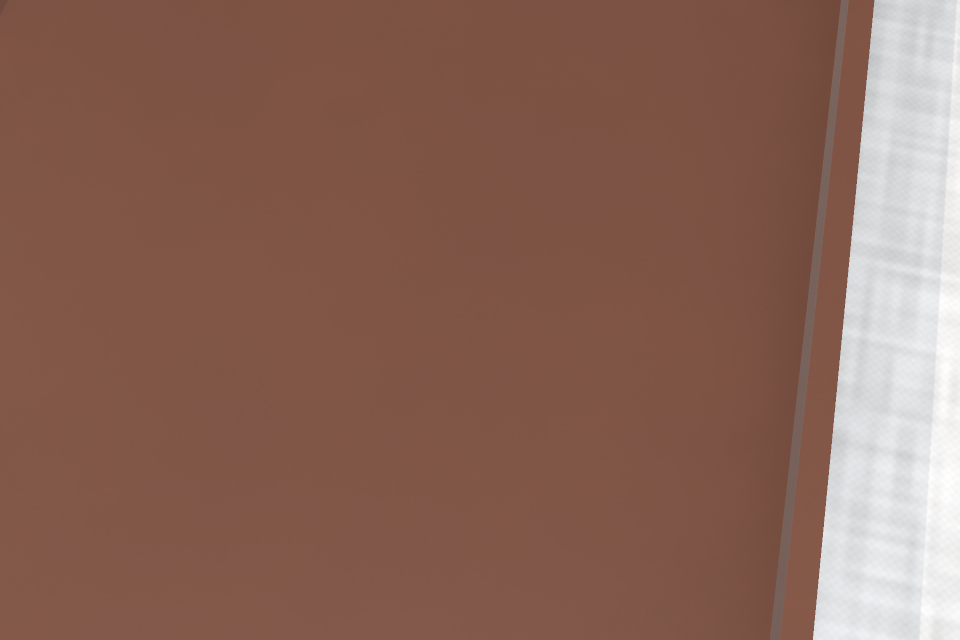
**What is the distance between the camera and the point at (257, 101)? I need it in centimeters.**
~44.8 cm.

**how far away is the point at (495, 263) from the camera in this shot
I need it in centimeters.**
~42.3 cm.

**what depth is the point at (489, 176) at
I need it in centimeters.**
~43.8 cm.

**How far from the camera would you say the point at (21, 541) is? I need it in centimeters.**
~37.5 cm.

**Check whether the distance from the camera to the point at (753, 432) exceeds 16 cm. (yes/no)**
Yes.

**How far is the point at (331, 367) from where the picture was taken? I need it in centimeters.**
~40.4 cm.

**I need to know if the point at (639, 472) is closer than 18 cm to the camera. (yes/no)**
No.

